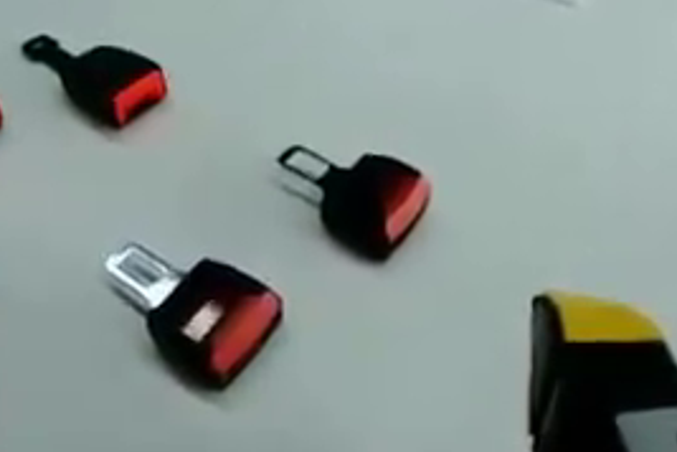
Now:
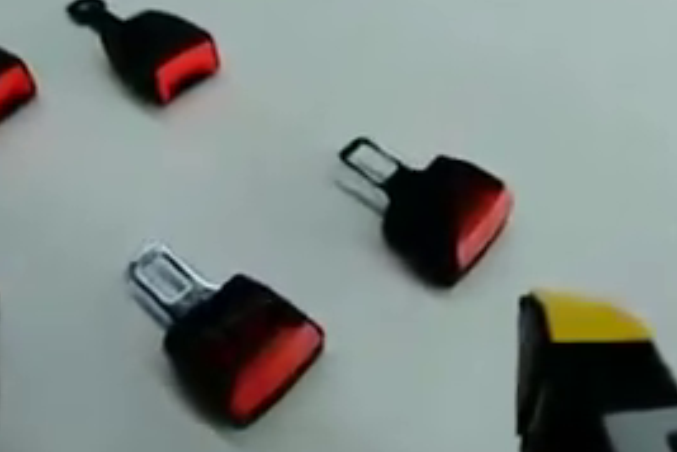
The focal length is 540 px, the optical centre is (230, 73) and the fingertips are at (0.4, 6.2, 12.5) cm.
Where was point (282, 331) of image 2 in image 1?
[248, 302]
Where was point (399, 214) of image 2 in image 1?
[333, 204]
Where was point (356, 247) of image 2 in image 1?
[297, 233]
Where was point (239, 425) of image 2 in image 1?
[216, 387]
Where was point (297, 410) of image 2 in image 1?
[265, 370]
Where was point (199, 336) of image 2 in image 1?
[175, 314]
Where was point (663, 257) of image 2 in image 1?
[576, 230]
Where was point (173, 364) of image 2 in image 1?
[153, 340]
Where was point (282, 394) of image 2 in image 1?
[252, 357]
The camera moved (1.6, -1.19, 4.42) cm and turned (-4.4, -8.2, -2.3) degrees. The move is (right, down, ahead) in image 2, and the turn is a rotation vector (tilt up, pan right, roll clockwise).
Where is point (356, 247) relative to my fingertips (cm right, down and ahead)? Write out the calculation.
Match in image 1: (297, 233)
Lens distortion: small
Without the rotation = (297, 233) rotated by (4.4, 8.2, 2.3) degrees = (369, 197)
Shift in y = 197 − 247 = -50 px
Pixels from centre = 197 − 73 = 124 px
Depth = (focal length × move down − pixels from centre × move ahead) ÷ shift = (540 × (-1.19) − 124 × 4.42) ÷ (-50) = (-642.6 − 548.08) ÷ (-50) = -1190.68 ÷ (-50) = 23.8 cm
Right of the camera ≈ 5.9 cm
Down from the camera ≈ 8.1 cm
Offset = (right, down, depth) − fingertips = (5.9, 8.1, 23.8) − (0.4, 6.2, 12.5) = (5.5, 1.9, 11.3) cm
Would the fingertips close on that exact spot? no
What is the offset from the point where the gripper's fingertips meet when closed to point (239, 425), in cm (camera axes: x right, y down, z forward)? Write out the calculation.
Match in image 1: (216, 387)
Lens distortion: too large to triangulate
Estimated depth ≈ 17.5 cm
Right of the camera ≈ 0.3 cm
Down from the camera ≈ 13.4 cm
Offset = (right, down, depth) − fingertips = (0.3, 13.4, 17.5) − (0.4, 6.2, 12.5) = (-0.1, 7.2, 5.0) cm
Would the fingertips close on that exact spot? no
